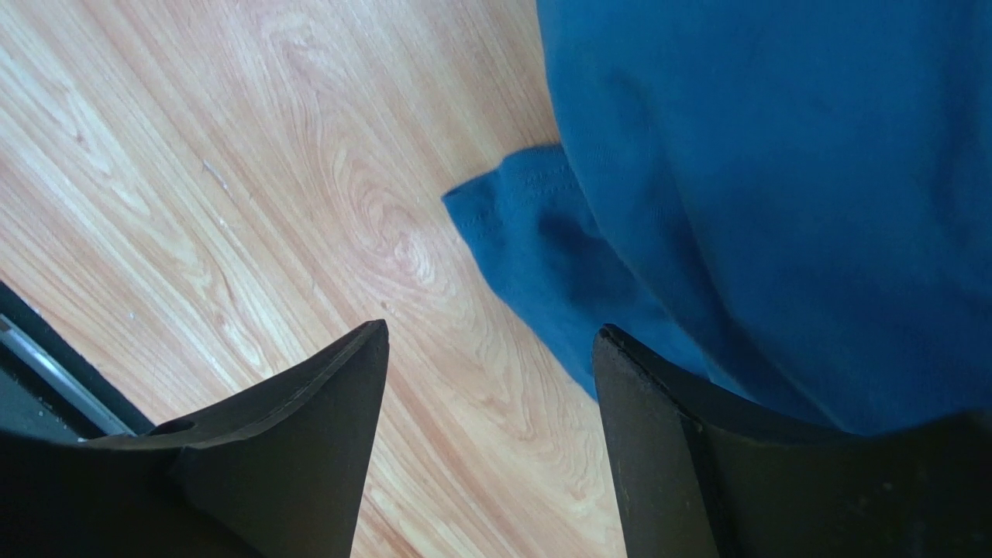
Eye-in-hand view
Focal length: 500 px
- gripper lateral delta to the blue cloth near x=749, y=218 (cm; positive means right): 6
- depth at the blue cloth (cm): 11
